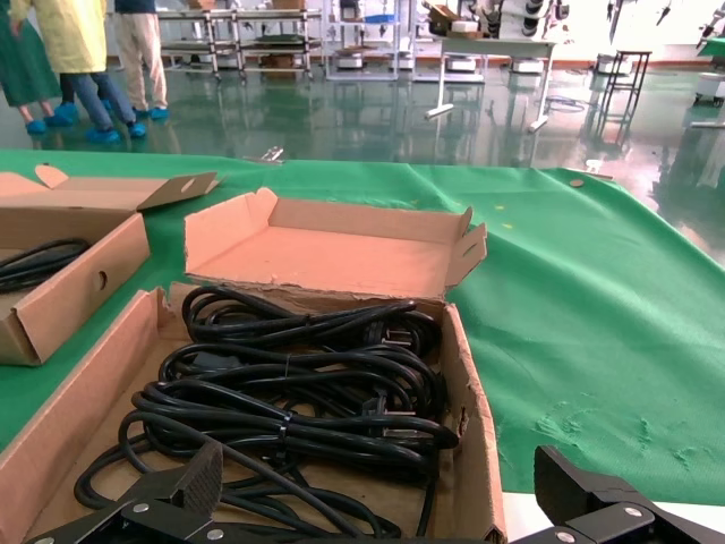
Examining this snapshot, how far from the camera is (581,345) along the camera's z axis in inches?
14.20

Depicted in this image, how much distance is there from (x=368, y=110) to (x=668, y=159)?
7.215 ft

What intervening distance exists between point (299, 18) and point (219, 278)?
4836 mm

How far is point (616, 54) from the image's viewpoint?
368.9cm

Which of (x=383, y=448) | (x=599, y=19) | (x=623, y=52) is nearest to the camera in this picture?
(x=383, y=448)

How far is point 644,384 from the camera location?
32.5cm

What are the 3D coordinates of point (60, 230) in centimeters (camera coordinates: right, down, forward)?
(-32.9, -4.7, 47.5)

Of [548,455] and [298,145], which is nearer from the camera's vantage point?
[548,455]

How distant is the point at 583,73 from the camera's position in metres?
4.392

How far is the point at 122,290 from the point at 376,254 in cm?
25.4

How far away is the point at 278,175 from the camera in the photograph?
68.8 cm

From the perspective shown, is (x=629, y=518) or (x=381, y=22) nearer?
(x=629, y=518)

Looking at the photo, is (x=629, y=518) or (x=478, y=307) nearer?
(x=629, y=518)

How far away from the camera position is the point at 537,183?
653 mm

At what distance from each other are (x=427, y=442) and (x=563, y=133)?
11.180ft

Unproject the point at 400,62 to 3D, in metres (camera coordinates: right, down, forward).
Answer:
(0.377, -2.231, 4.669)

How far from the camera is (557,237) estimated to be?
1.682 feet

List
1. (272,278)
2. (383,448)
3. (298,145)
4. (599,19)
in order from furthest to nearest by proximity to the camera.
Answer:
(599,19), (298,145), (272,278), (383,448)

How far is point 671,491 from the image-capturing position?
0.832 ft

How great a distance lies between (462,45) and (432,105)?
2.892 feet

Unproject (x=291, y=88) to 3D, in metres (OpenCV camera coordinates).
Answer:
(-0.730, -1.849, 4.420)

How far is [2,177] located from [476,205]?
2.095 feet

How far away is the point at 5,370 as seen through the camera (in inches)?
13.32
